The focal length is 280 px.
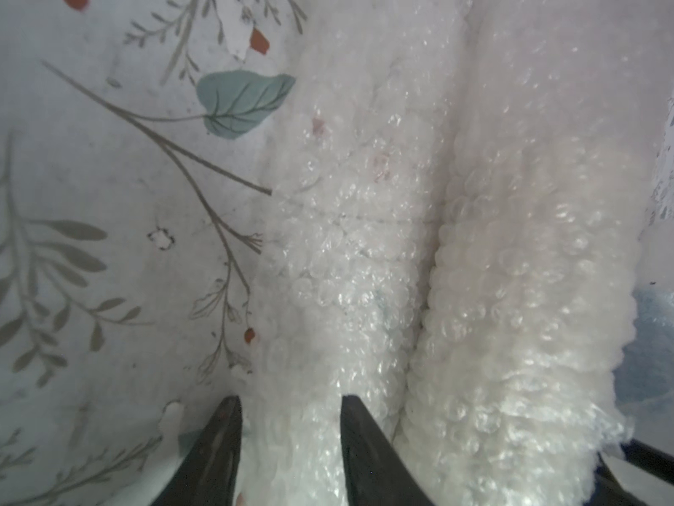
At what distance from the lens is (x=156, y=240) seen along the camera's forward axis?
2.84 inches

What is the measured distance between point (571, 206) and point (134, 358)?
5.46 inches

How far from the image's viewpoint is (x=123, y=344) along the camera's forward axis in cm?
7.0

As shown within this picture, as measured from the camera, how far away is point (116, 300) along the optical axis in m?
0.068

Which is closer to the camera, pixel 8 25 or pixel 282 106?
pixel 8 25

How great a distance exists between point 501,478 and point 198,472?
0.106 meters

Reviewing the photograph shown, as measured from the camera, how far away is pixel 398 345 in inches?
5.28

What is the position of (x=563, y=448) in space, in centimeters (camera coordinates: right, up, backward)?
(7.6, -6.3, -10.9)

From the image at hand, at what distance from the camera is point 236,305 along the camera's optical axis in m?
0.088

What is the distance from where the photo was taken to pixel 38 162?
0.056m

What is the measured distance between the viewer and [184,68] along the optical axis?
71mm

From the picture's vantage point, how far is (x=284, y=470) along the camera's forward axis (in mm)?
105

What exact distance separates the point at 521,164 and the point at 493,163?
0.011 meters

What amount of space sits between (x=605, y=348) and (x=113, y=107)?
0.535 ft

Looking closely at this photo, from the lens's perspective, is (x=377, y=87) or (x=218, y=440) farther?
(x=377, y=87)

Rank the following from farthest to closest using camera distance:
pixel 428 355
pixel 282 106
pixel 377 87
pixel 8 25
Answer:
pixel 428 355 → pixel 377 87 → pixel 282 106 → pixel 8 25

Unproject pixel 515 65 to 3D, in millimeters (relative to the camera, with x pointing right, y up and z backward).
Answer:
(74, 74, -130)

